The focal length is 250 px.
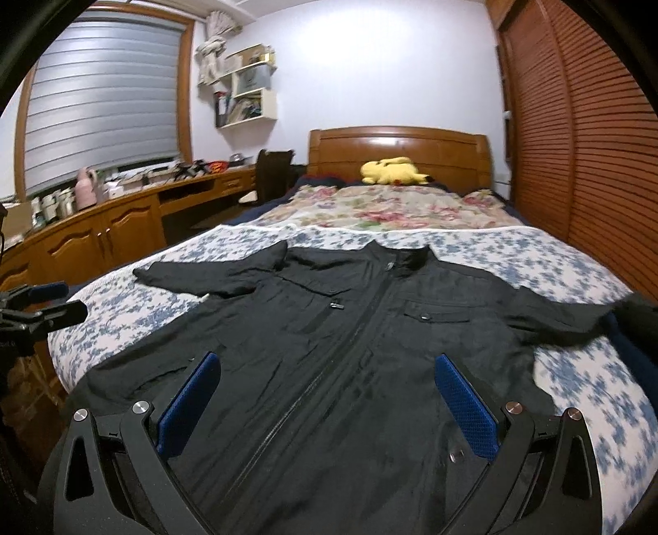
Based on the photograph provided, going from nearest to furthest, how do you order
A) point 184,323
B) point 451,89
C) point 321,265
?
point 184,323 → point 321,265 → point 451,89

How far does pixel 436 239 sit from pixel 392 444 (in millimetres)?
588

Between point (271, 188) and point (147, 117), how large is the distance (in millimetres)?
1046

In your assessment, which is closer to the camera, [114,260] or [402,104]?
[114,260]

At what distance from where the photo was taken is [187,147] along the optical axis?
1438mm

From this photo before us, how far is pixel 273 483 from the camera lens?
138 millimetres

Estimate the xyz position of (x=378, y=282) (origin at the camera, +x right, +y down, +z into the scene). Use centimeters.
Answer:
(8.7, -0.3, 44.7)

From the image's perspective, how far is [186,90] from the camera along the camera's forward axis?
1228mm

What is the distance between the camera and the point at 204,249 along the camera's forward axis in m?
0.674

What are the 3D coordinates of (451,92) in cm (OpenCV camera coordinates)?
(82.8, -129.5, 123.7)

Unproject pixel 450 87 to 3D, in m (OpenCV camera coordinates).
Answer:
(0.822, -1.338, 1.219)

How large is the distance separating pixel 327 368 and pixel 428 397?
0.102 m

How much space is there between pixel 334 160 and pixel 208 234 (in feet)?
3.804

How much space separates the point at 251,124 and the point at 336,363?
7.006 feet

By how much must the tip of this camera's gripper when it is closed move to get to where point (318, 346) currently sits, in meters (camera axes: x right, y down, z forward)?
(-0.013, 0.033, 0.152)

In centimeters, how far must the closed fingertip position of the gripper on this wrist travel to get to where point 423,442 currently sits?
11.2

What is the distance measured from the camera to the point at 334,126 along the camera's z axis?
5.293ft

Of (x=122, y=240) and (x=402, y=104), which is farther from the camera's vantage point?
(x=402, y=104)

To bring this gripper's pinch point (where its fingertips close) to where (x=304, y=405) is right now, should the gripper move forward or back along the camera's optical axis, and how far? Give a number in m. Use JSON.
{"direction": "forward", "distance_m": 0.077}

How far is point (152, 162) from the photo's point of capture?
124.5cm

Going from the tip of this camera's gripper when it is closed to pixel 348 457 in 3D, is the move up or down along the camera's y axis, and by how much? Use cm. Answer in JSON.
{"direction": "down", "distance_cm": 8.9}

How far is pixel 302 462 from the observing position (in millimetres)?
155

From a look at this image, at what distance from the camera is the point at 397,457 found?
0.150 m

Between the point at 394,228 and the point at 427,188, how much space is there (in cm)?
71.7

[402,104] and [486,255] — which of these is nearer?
[486,255]

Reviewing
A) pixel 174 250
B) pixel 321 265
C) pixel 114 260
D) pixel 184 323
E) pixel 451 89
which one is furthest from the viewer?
pixel 451 89

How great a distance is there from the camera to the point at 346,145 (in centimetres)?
158.8
